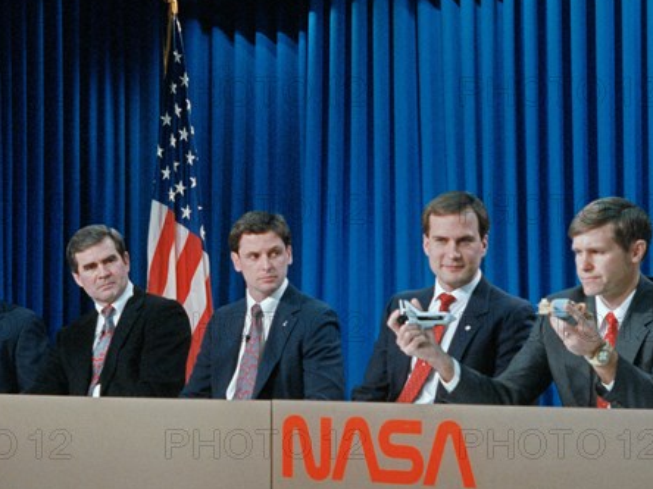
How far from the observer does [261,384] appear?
3.57 metres

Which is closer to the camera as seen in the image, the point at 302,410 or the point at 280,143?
the point at 302,410

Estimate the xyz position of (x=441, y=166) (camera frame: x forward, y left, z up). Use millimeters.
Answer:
(5864, -610, 412)

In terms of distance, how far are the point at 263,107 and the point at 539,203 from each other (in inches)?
68.9

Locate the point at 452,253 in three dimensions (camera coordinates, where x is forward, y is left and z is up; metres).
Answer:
(3.46, -0.39, -0.03)

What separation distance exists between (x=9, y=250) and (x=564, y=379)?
3537 mm

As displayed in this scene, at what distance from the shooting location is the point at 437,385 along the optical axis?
130 inches

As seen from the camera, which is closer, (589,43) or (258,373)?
(258,373)

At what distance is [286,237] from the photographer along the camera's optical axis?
12.5 feet

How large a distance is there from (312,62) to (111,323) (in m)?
2.75

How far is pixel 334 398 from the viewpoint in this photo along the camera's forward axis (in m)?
3.46

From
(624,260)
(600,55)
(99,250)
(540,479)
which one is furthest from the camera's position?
(600,55)

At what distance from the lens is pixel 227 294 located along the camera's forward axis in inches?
253

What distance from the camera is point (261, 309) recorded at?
3.74 meters

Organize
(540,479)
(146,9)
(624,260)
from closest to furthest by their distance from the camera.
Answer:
(540,479) < (624,260) < (146,9)

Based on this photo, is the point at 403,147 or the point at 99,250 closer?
the point at 99,250

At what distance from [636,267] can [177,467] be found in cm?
146

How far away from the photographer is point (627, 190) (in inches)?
212

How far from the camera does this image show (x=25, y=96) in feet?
19.0

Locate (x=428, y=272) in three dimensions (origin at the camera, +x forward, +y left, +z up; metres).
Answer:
(5.90, -0.54, -0.15)

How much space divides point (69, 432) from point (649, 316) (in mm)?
1581

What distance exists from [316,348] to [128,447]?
1.16m

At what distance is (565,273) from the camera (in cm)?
558
